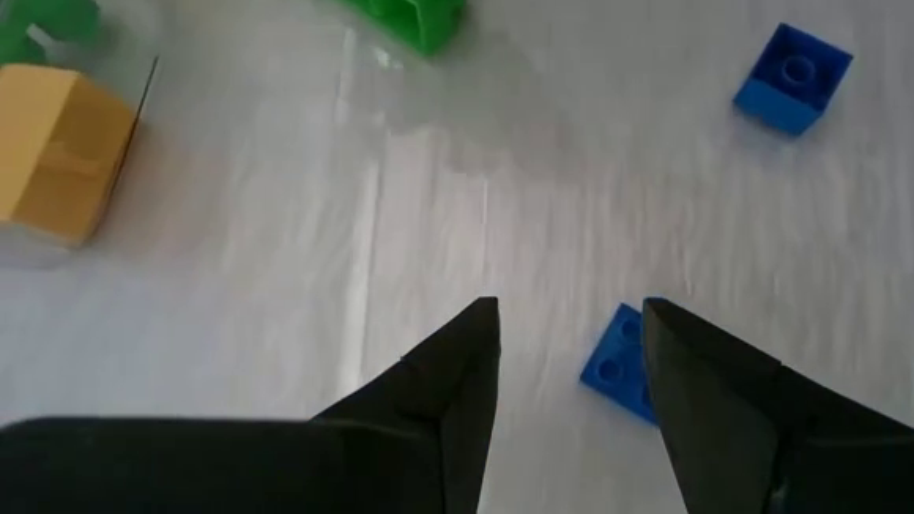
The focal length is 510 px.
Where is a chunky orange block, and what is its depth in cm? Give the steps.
Location: (65, 120)
Endpoints: (67, 71), (67, 245)
Span in pixels = 245 - 71 = 174 px
Actual span ≈ 7.1 cm
Distance = focal length × actual span / span in pixels = 510 × 7.1 / 174 = 20.8 cm
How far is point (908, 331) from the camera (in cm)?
19.5
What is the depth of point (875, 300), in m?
0.199
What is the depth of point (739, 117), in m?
0.223
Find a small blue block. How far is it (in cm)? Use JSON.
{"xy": [615, 374], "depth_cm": 17.8}
